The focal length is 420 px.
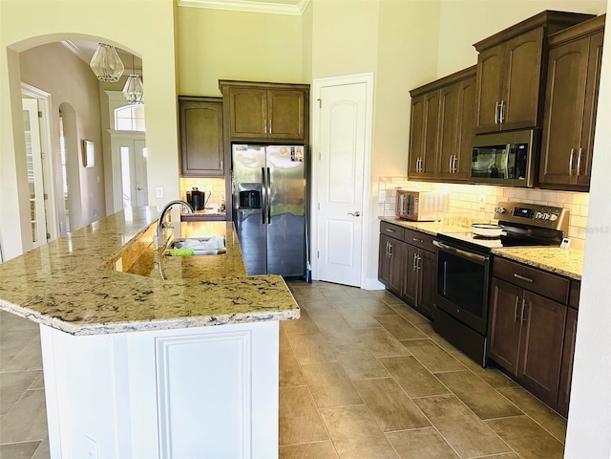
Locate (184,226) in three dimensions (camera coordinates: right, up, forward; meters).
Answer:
(-1.14, 0.03, 3.92)

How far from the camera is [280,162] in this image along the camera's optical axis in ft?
16.8

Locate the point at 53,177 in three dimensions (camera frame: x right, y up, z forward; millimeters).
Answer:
(-3810, 788, 6297)

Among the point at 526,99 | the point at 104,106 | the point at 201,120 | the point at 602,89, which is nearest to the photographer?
the point at 602,89

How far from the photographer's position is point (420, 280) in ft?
13.1

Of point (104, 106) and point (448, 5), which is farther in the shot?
point (104, 106)

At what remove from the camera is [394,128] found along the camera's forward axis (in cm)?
480

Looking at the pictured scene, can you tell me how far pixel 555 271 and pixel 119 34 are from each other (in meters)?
4.67

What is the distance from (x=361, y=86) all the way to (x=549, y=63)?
91.5 inches

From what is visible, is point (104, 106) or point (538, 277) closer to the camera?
point (538, 277)

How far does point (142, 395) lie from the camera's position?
1211 millimetres

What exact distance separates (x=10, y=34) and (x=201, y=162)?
2.30m

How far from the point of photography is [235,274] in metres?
2.16

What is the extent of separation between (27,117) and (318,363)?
5646 millimetres

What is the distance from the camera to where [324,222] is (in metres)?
5.27

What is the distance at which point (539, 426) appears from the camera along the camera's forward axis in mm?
2355

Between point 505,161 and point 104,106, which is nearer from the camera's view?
point 505,161

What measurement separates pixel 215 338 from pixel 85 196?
24.1 ft

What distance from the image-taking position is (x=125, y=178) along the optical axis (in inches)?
350

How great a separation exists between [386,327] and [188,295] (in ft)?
9.39

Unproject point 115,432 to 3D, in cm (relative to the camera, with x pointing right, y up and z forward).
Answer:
(-57, -61, 125)

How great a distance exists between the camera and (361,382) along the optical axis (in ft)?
9.29

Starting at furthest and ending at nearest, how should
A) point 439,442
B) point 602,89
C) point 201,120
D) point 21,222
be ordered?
point 201,120 → point 21,222 → point 439,442 → point 602,89
